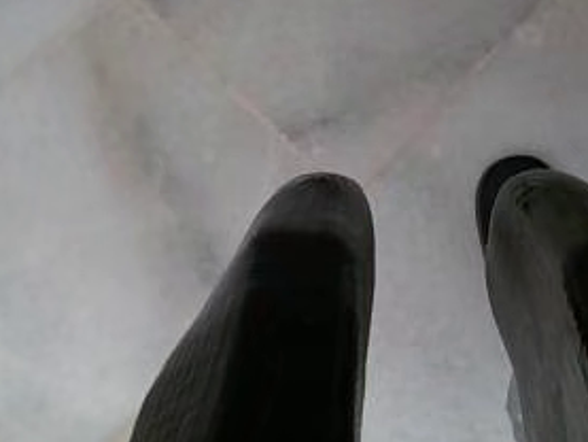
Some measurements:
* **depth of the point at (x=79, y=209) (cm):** 73.0
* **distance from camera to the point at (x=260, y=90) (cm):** 68.7
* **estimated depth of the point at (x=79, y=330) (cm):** 74.0
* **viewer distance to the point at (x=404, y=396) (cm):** 68.4
